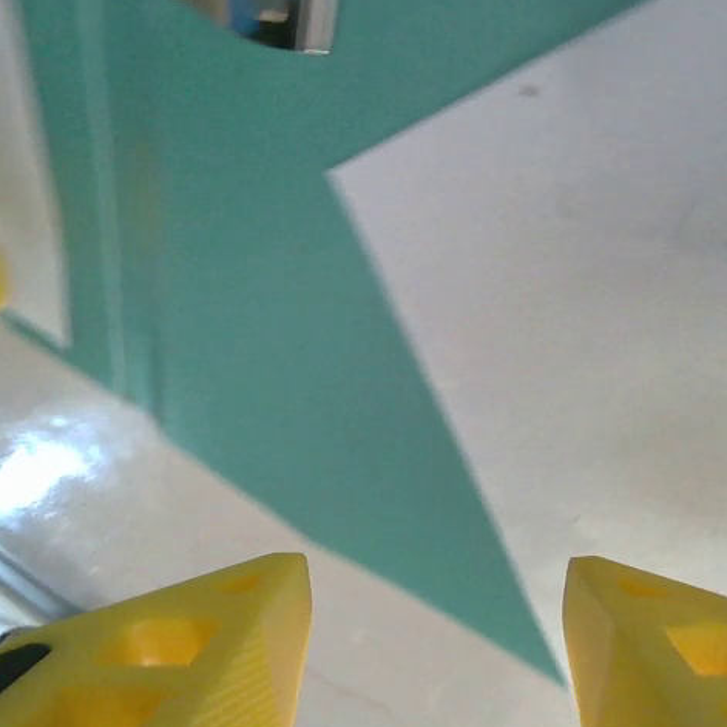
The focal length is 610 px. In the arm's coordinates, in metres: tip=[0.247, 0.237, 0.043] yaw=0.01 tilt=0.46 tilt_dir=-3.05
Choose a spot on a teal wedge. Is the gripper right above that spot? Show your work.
Teal wedge: pixel (247, 304)
Where the gripper would land: (507, 471)
Gap right in the image ≈ -0.060 m
Gap up in the image ≈ 0.024 m
Image right, in the arm's axes = (cos(yaw), sin(yaw)) = (cos(0.01), sin(0.01)) = (1.000, 0.010)
Image up, in the arm's axes = (-sin(yaw), cos(yaw)) = (-0.010, 1.000)
Move = gap right × image right + gap up × image up = -0.060 × (1.000, 0.010) + 0.024 × (-0.010, 1.000) = (-0.060, 0.023) m
Goal = tip + move = (0.247, 0.237) + (-0.060, 0.023) = (0.187, 0.260) m
Distance to move = √((-0.060)² + 0.023²) = 0.064 m
Lined up (within 0.02 m)? 0.064 ≥ 0.02, so no
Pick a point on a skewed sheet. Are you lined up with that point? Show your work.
Skewed sheet: pixel (679, 273)
Where the gripper would land: (507, 471)
Gap right in the image ≈ 0.023 m
Gap up in the image ≈ 0.045 m
Image right, in the arm's axes = (cos(yaw), sin(yaw)) = (cos(0.01), sin(0.01)) = (1.000, 0.010)
Image up, in the arm's axes = (-sin(yaw), cos(yaw)) = (-0.010, 1.000)
Move = gap right × image right + gap up × image up = 0.023 × (1.000, 0.010) + 0.045 × (-0.010, 1.000) = (0.023, 0.045) m
Goal = tip + move = (0.247, 0.237) + (0.023, 0.045) = (0.270, 0.282) m
Distance to move = √(0.023² + 0.045²) = 0.051 m
Lined up (within 0.02 m)? 0.051 ≥ 0.02, so no
